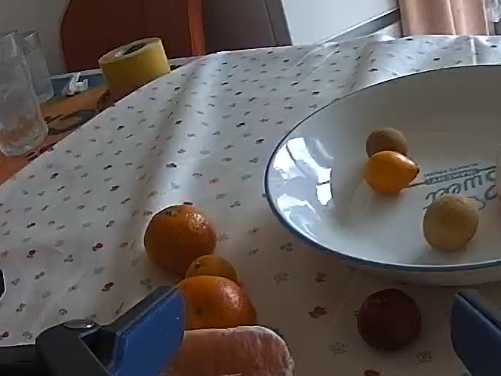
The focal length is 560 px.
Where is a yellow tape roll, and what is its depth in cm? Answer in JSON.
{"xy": [138, 63], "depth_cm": 61.4}
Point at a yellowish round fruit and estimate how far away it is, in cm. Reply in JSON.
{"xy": [452, 220], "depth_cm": 25.2}
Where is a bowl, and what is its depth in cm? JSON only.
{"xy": [452, 117], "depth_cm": 35.8}
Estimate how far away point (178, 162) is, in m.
0.41
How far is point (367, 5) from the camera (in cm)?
123.6
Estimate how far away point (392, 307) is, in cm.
22.1
